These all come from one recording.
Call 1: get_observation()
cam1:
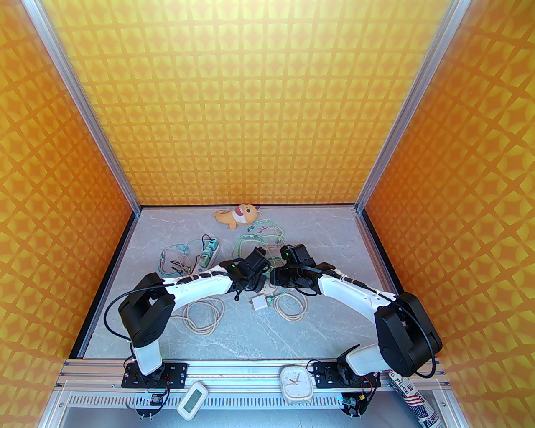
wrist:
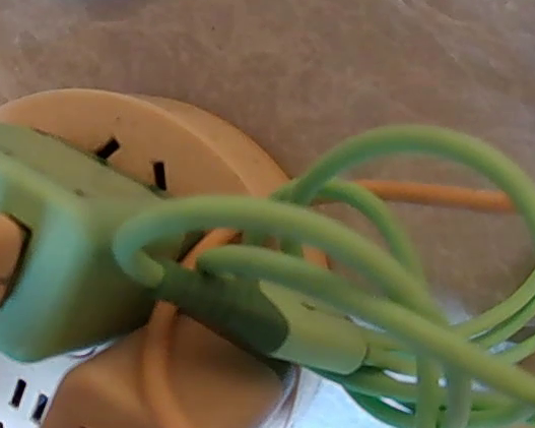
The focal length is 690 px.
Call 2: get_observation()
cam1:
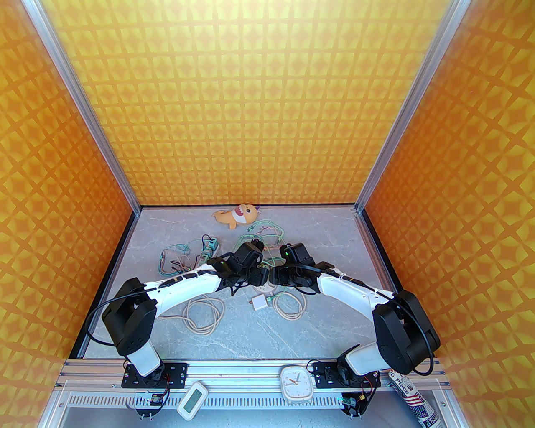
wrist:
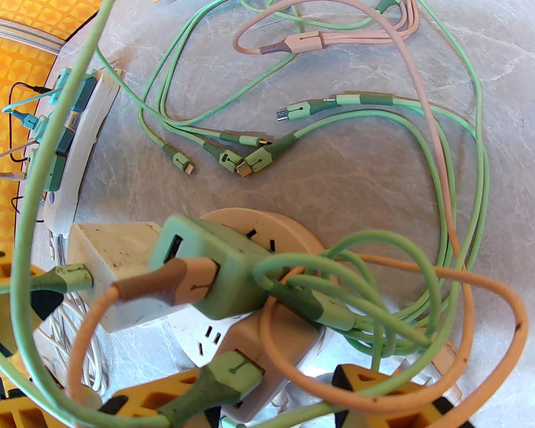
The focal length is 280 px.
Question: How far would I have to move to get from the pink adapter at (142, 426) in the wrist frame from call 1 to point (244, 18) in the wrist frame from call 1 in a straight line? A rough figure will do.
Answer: 101 millimeters

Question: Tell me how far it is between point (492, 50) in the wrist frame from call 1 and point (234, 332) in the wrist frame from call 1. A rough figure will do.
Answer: 85 millimeters

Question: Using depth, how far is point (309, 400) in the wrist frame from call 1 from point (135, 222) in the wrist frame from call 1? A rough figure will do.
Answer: 84 millimeters

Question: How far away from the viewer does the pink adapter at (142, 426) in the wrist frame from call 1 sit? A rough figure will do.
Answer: 85 millimeters

